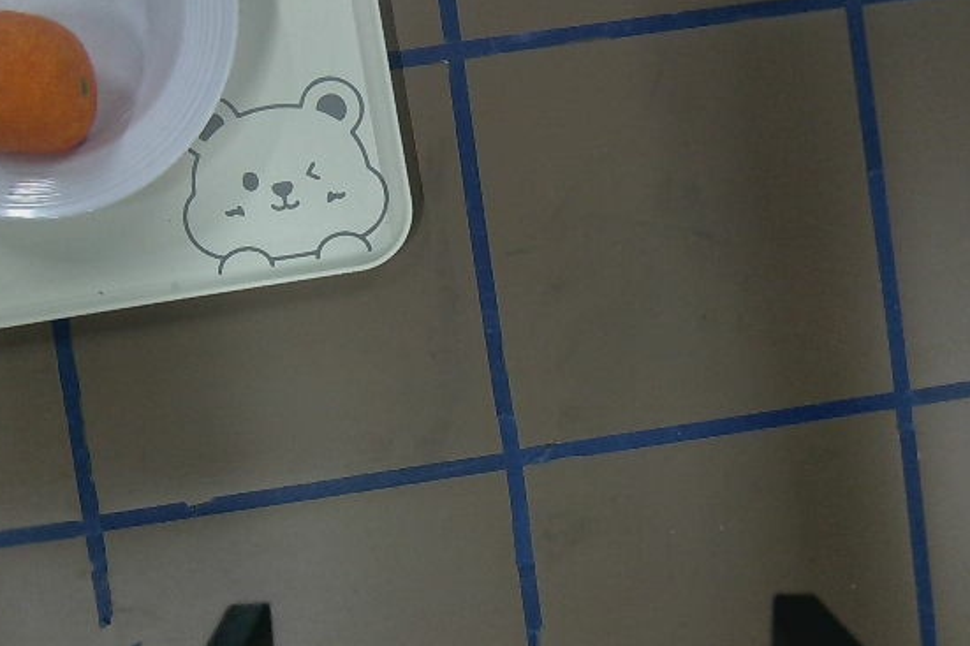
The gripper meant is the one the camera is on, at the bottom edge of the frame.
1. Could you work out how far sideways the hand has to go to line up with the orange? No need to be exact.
left by 0.23 m
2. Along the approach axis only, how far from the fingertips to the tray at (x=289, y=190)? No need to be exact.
0.32 m
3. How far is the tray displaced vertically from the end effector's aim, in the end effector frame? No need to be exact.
up by 0.10 m
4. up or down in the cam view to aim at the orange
up
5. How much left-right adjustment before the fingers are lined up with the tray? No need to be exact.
left by 0.11 m
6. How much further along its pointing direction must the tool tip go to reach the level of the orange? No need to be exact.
0.25 m
